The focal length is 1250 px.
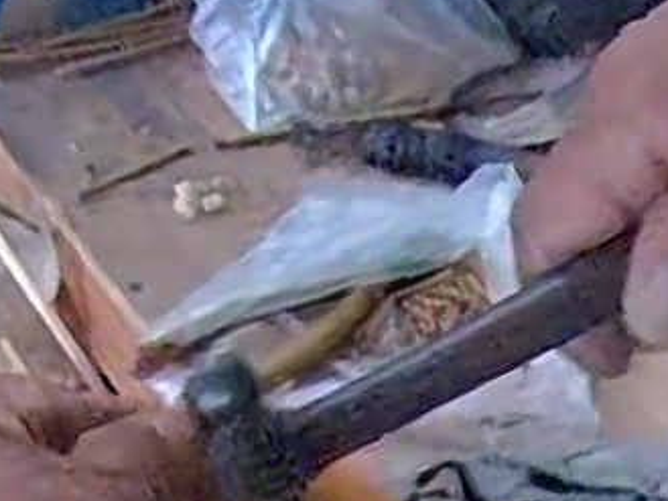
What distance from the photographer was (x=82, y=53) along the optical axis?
2.363 feet

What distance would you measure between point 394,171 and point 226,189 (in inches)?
3.42

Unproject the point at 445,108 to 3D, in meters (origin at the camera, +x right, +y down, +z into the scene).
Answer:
(0.062, -0.079, 0.690)

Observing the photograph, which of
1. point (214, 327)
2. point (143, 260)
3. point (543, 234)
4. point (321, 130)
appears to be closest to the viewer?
point (543, 234)

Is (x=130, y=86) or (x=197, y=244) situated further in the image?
(x=130, y=86)

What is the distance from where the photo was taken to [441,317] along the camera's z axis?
0.556 m

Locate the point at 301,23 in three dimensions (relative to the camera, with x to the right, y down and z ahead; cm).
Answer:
(-1.8, -12.4, 67.5)

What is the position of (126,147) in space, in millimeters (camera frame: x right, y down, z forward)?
(-106, -54, 651)

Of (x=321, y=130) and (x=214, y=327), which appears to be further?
(x=321, y=130)

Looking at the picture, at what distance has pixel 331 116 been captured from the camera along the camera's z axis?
67.1 cm

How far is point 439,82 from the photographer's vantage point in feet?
2.284

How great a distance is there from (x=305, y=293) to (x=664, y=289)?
0.281 meters

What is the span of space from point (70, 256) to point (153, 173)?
0.189 feet

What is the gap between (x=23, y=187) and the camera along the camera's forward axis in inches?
24.92

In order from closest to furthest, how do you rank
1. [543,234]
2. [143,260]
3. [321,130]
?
[543,234]
[143,260]
[321,130]

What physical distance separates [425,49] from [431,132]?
6.4 cm

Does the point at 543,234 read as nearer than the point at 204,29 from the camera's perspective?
Yes

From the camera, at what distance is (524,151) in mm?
641

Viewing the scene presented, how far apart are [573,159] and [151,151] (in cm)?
40.3

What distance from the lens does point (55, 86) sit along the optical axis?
2.267 ft

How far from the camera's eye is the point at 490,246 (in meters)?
0.538

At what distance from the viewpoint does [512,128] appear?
0.668m

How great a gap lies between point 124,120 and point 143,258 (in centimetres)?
11.8
